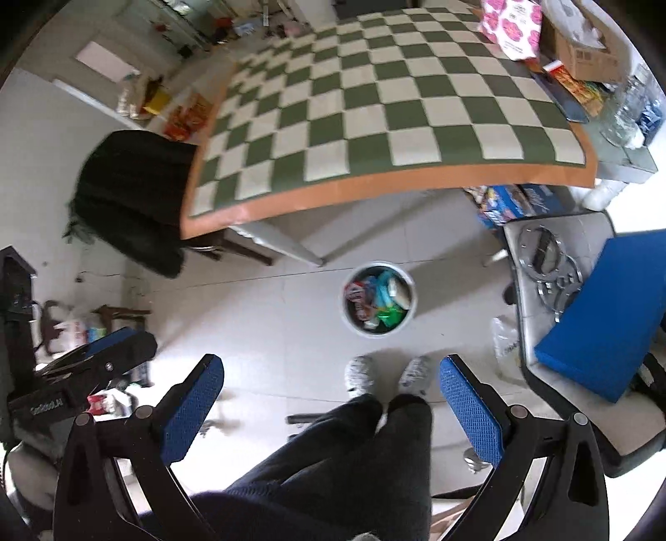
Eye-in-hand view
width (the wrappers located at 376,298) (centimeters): 19
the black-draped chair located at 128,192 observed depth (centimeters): 75
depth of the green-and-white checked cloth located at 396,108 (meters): 0.38
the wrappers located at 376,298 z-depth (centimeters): 85
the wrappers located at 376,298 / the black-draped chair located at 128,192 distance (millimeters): 1072
